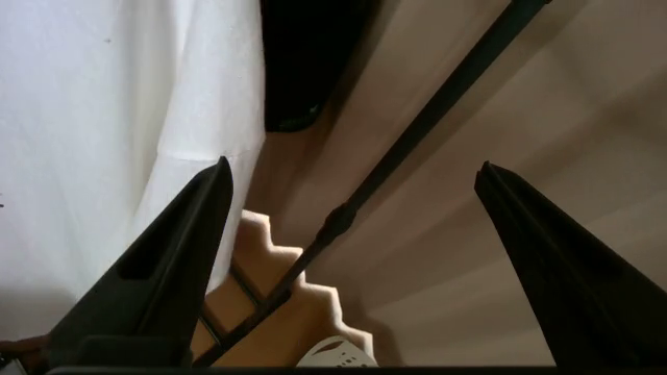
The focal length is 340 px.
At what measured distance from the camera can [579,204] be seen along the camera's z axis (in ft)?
1.701

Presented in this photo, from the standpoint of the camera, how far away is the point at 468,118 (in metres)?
0.560

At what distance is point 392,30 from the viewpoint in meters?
0.597

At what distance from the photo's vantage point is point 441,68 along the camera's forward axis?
22.68 inches

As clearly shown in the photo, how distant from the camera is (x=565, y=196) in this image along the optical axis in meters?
0.529
